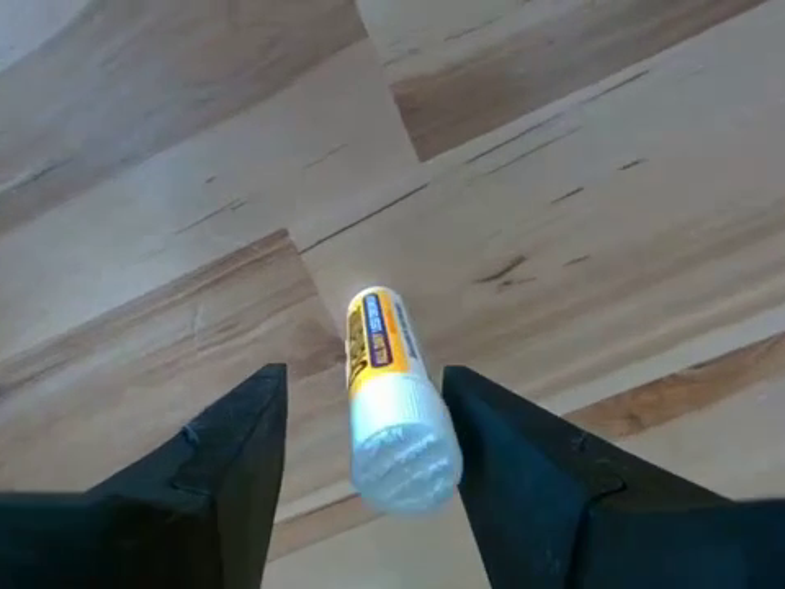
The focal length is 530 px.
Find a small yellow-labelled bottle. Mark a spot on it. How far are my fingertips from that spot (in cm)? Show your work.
Where the fingertips would meet: at (374, 391), depth ≈ 11.0 cm
Small yellow-labelled bottle: at (408, 463), depth ≈ 8.2 cm
Forward = object depth - fingertip depth = 8.2 - 11.0 = -2.8 cm
Right of the fingertips ≈ 0.3 cm
Down from the fingertips ≈ 0.7 cm
Total distance = sqrt(forward^2 + right^2 + down^2) = sqrt((-2.8)^2 + 0.3^2 + 0.7^2) = 2.9 cm
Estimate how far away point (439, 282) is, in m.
0.150
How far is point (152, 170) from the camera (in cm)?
14.2
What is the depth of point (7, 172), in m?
0.143
